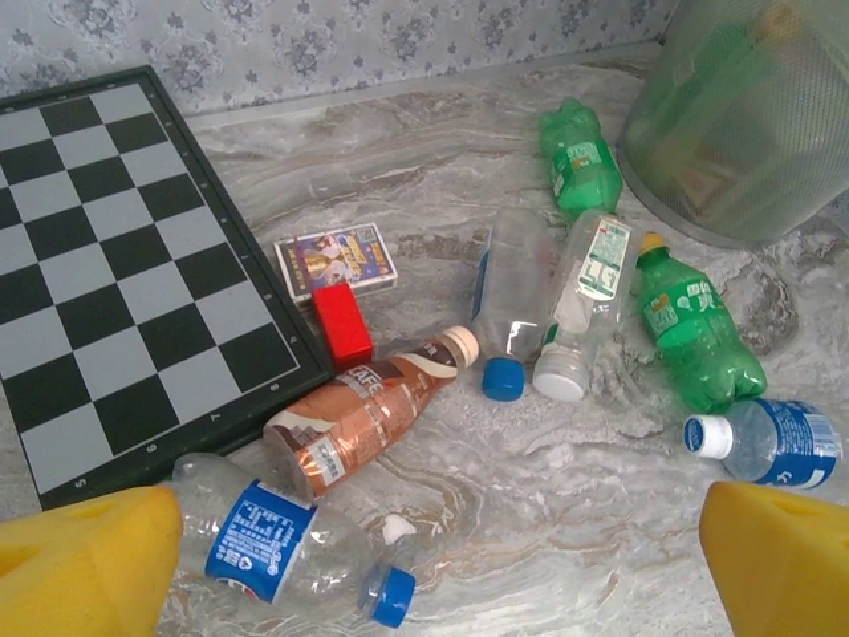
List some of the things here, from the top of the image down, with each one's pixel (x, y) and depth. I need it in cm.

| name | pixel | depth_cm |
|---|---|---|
| mesh trash can | [738, 133] | 43.1 |
| green plastic bottle | [584, 175] | 47.6 |
| clear plastic bottle | [594, 275] | 40.7 |
| clear plastic bottle | [514, 301] | 39.4 |
| black and white chessboard | [143, 324] | 34.8 |
| red block | [348, 337] | 38.0 |
| green plastic bottle | [701, 348] | 40.6 |
| clear plastic bottle | [759, 441] | 36.5 |
| clear plastic bottle | [313, 563] | 28.2 |

